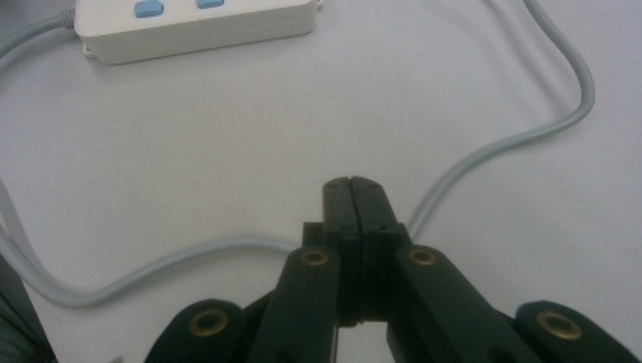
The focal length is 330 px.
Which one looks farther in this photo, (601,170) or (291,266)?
(601,170)

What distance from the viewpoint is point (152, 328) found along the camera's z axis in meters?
0.178

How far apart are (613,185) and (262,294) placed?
232mm

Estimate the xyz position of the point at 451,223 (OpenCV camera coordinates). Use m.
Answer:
(0.080, 0.026, 0.201)

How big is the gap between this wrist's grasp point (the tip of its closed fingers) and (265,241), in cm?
9.6

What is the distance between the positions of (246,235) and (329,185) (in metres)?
0.098

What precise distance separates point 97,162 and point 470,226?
24.1 cm

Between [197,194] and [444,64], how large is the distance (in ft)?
0.653

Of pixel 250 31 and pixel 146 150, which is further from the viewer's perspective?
pixel 250 31

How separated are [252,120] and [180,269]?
10.6 cm

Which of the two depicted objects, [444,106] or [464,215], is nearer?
[464,215]

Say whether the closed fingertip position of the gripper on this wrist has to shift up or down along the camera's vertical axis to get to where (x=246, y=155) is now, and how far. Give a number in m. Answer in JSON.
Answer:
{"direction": "up", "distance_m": 0.024}

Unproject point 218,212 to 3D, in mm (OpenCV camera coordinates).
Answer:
(-62, 19, 202)

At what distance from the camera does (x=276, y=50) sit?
248mm

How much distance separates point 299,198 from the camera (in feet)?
0.676

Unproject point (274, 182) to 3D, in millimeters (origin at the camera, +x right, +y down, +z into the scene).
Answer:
(-29, 1, 210)

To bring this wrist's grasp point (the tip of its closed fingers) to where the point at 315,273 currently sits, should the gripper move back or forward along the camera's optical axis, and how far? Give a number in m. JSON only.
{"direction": "back", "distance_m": 0.045}

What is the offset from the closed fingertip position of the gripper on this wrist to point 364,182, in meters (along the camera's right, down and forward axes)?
(0.007, -0.006, 0.007)

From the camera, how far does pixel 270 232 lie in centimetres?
19.8

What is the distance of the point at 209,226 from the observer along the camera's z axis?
19.9 centimetres

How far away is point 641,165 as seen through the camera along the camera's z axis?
21.6cm

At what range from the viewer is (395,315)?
73 millimetres

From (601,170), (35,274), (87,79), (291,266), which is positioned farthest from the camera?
(87,79)

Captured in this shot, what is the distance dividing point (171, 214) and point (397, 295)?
0.169m

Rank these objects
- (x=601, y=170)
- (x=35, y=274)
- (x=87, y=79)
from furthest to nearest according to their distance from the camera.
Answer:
(x=87, y=79), (x=601, y=170), (x=35, y=274)

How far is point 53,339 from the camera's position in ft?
0.575

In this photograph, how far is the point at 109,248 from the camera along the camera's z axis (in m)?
0.194
